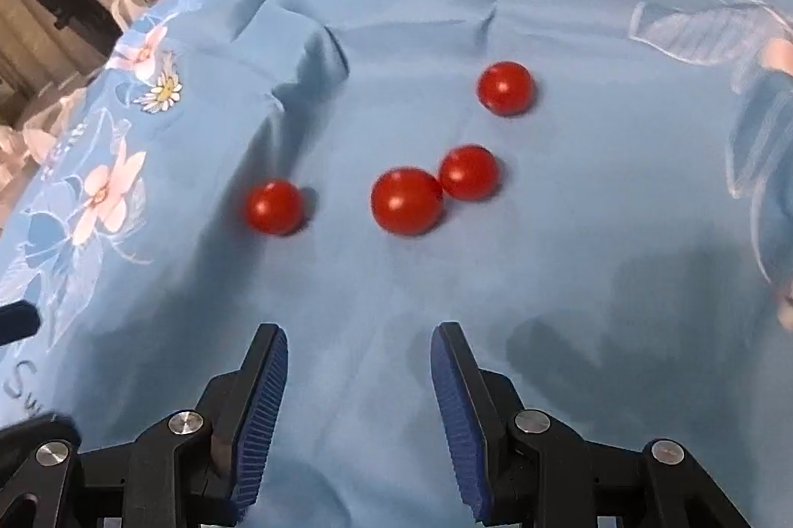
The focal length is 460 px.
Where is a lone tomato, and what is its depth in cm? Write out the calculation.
Position in the image: (276, 208)
Edge pixels: (244, 207), (305, 207)
Span in pixels = 305 − 244 = 61 px
Actual span ≈ 3.1 cm
Distance from the camera = focal length × actual span ÷ span in pixels = 460 × 3.1 ÷ 61 = 23.4 cm
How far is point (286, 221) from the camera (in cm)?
22.8
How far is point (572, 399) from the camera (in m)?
0.145
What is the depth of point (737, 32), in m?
0.175
